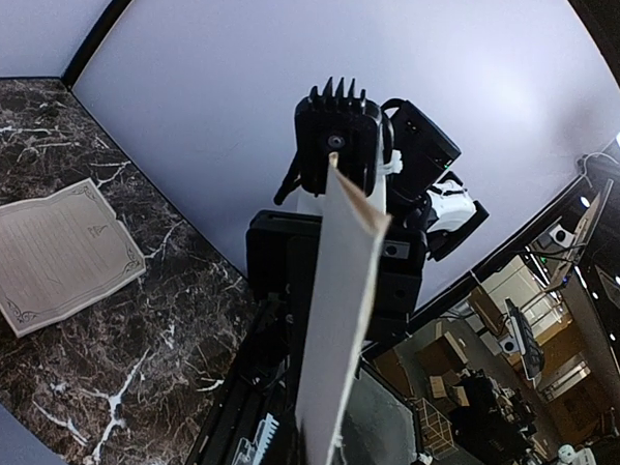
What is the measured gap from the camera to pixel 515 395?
3.221 metres

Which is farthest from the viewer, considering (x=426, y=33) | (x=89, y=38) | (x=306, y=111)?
(x=89, y=38)

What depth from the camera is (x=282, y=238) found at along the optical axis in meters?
0.191

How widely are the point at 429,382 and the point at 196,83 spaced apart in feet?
11.534

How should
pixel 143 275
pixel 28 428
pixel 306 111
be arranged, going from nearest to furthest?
pixel 306 111
pixel 28 428
pixel 143 275

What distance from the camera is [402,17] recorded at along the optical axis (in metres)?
0.591

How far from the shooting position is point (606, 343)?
12.662 ft

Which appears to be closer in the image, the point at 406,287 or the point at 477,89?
the point at 406,287

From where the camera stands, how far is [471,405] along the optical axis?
295.1cm

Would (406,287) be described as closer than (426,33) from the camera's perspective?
Yes

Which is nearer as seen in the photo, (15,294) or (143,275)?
(15,294)

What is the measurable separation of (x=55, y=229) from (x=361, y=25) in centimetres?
64.0

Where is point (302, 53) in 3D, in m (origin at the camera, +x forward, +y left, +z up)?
(0.642, 0.014, 0.353)

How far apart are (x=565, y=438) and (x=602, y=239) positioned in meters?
2.792

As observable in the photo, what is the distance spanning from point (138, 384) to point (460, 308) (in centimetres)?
67.3

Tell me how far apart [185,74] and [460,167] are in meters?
0.608

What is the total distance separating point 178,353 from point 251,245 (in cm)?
34.9

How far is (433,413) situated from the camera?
2.686m

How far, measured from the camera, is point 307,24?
0.622 metres

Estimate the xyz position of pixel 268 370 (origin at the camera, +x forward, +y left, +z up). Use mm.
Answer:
(566, 70, -232)

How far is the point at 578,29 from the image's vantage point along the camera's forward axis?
52.2 centimetres

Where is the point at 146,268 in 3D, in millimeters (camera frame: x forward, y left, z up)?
(526, 261, -57)

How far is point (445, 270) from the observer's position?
0.744m
